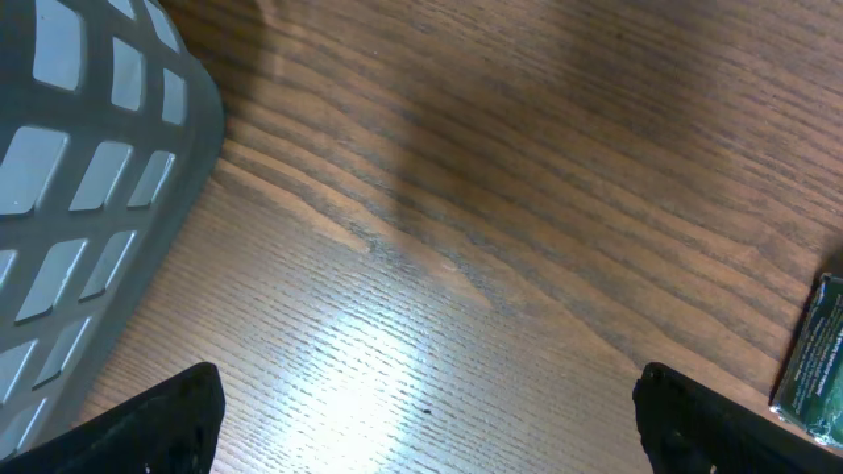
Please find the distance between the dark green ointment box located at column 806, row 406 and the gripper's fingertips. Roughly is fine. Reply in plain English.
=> About 7 inches from the dark green ointment box.
